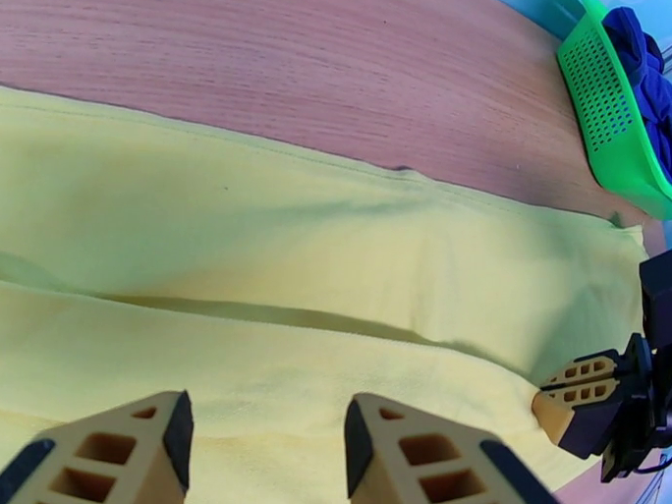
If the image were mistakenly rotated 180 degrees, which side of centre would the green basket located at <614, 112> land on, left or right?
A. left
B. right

A

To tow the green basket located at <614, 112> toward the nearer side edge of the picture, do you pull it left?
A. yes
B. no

B

